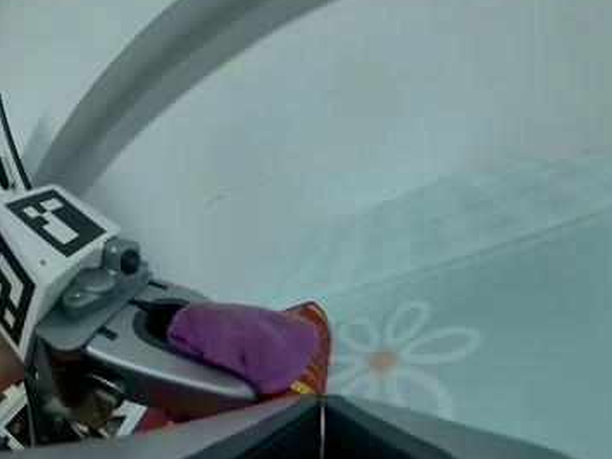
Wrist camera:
Looking at the cloth @ (x=264, y=345), how wide is it? Measure in centimeters. -> 4.1
